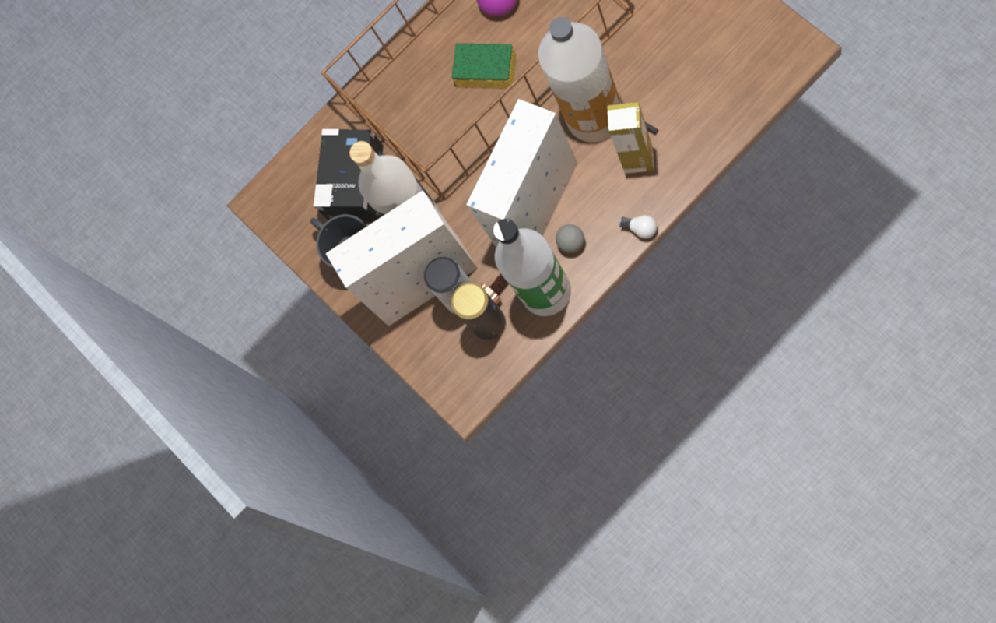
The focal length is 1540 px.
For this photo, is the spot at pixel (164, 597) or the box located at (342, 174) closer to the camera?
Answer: box located at (342, 174)
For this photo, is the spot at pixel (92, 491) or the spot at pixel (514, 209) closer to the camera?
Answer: spot at pixel (514, 209)
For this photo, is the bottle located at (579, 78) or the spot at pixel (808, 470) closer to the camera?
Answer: bottle located at (579, 78)
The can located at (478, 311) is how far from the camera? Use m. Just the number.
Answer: 2.15
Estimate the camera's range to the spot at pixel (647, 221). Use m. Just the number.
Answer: 2.24
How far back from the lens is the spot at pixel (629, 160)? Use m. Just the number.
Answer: 2.25
